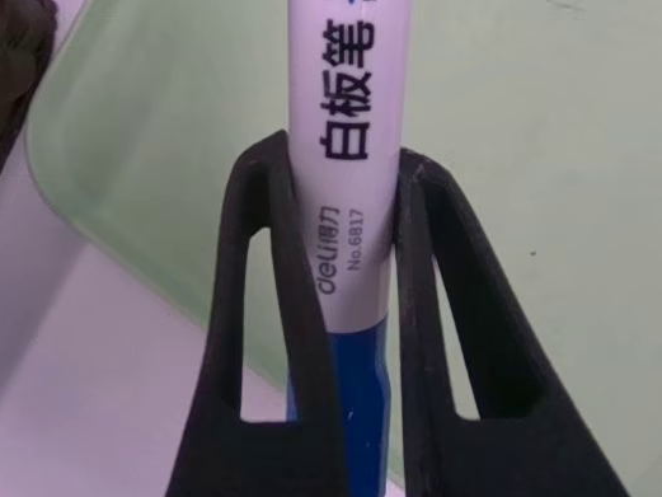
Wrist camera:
The spot at (x=585, y=259) — depth? I need it in millimetres. Just the number.
269
Depth to the spot at (x=588, y=55), please. I need it in millimetres. Just the number.
260
How far does the spot at (x=122, y=357) lie from the point of view of this shot? I need it in millimetres. Just the number.
322
Guess how far the spot at (x=106, y=285) is from the lens. I need it in millimetres. Just the number.
320
Measure the straight-line distance from the spot at (x=318, y=36) to the spot at (x=585, y=259). I need it in millimetres. Just the number.
199
